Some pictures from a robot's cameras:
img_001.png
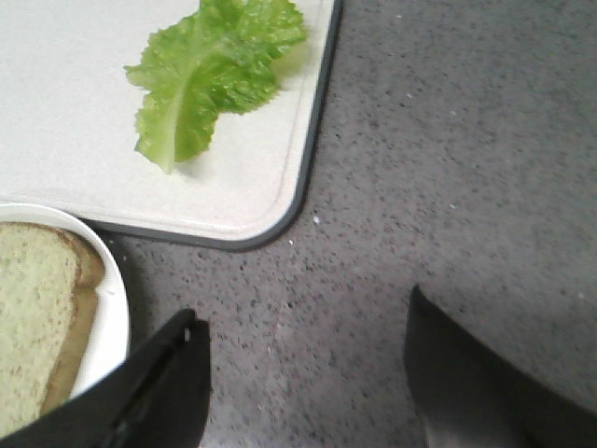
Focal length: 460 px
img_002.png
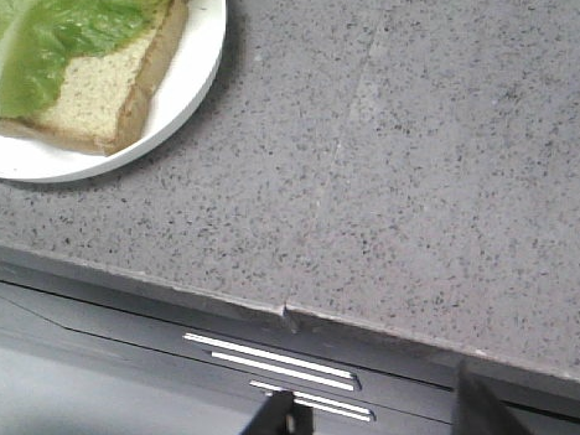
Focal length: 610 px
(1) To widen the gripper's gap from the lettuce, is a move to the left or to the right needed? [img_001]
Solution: Right.
